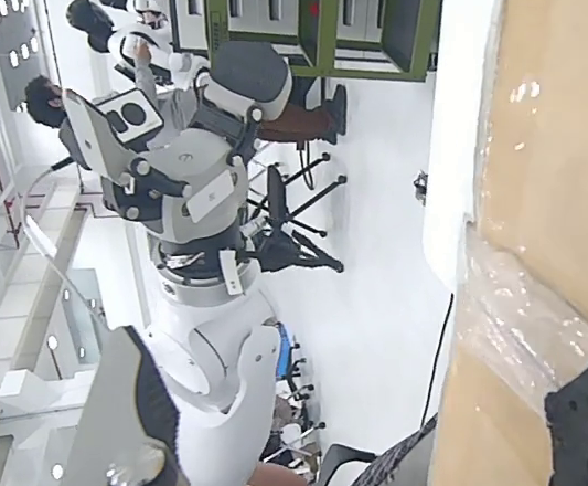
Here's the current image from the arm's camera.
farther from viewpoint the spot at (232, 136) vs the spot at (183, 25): spot at (183, 25)
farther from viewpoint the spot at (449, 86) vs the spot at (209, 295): spot at (449, 86)
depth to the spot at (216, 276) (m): 0.40
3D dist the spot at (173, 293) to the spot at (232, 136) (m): 0.13
